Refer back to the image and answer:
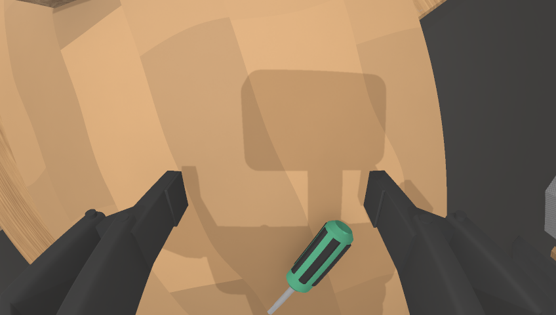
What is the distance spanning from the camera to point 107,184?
4.86 inches

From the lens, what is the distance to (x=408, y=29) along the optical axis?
10.3cm

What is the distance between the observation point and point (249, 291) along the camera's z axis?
149 millimetres

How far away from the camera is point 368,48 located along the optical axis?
106mm

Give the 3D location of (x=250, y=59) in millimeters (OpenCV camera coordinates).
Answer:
(-13, -45, 107)

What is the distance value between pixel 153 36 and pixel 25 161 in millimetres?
141

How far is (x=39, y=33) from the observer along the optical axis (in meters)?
0.092

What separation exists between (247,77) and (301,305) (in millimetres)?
152

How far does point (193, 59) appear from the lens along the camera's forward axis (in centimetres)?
10.6

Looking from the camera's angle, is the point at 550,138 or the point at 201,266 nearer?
the point at 201,266

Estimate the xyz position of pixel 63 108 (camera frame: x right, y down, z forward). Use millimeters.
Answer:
(-129, -29, 108)

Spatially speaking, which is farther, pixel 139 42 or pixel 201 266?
pixel 201 266

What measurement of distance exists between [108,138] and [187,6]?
0.081 m

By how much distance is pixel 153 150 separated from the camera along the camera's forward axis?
118mm

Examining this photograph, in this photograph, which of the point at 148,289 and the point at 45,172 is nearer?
the point at 45,172

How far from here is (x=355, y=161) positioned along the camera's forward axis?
123 millimetres

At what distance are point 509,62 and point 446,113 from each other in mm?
553

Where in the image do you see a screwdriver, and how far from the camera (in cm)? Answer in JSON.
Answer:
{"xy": [317, 259], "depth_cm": 12.1}
